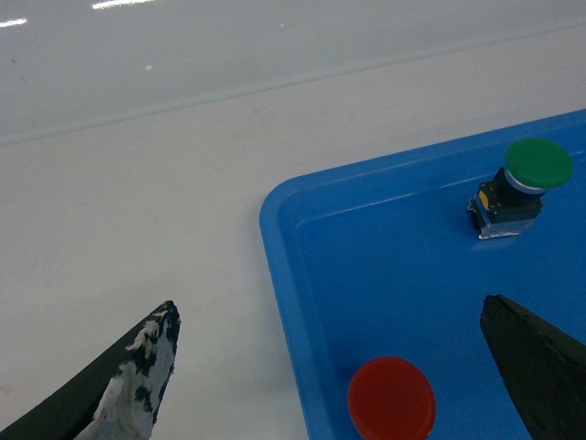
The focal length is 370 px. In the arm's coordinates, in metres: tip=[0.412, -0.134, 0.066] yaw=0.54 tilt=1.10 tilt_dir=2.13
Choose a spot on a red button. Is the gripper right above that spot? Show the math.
Red button: pixel (391, 401)
Going straight down, the gripper lands at: (332, 396)
Gap right in the picture ~ 0.024 m
Gap up in the picture ~ -0.010 m
Picture right, in the arm's axes = (cos(yaw), sin(yaw)) = (cos(0.54), sin(0.54)) = (0.858, 0.514)
Picture up, in the arm's axes = (-sin(yaw), cos(yaw)) = (-0.514, 0.858)
Move = gap right * picture right + gap up * picture up = 0.024 * (0.858, 0.514) + (-0.010) * (-0.514, 0.858) = (0.026, 0.004) m
Target = tip + move = (0.412, -0.134) + (0.026, 0.004) = (0.438, -0.130) m
Distance to move = sqrt(0.026**2 + 0.004**2) = 0.026 m
Lined up (within 0.02 m)? 0.026 >= 0.02, so no
